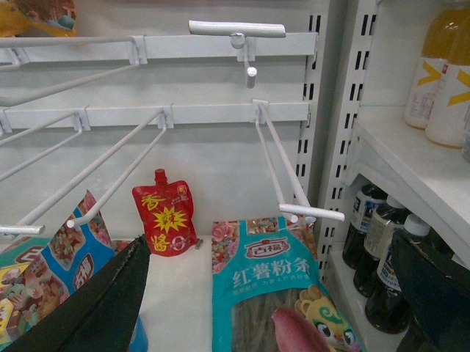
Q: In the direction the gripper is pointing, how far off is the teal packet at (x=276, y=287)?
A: That'd be 8.7 inches.
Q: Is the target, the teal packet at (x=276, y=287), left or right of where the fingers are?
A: Looks like right.
